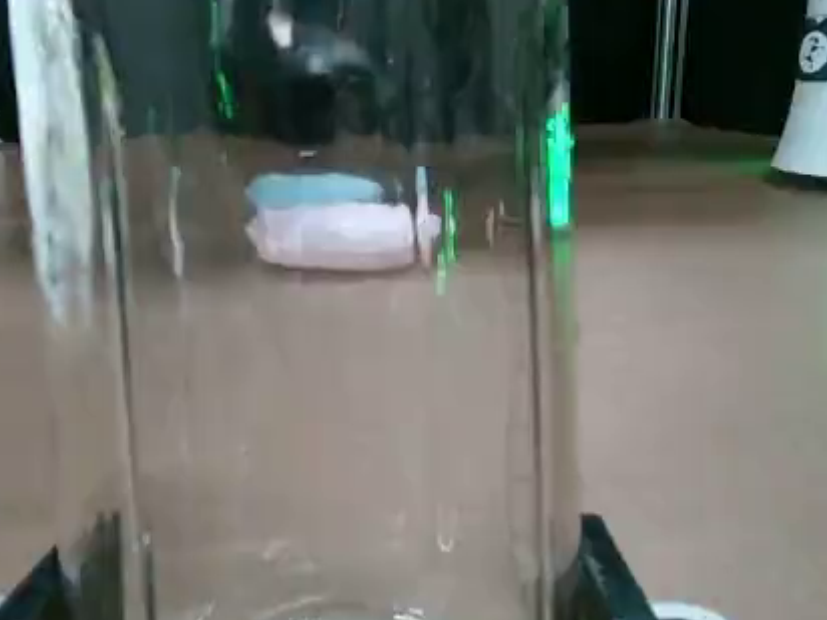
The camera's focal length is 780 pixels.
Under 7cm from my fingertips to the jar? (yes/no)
no
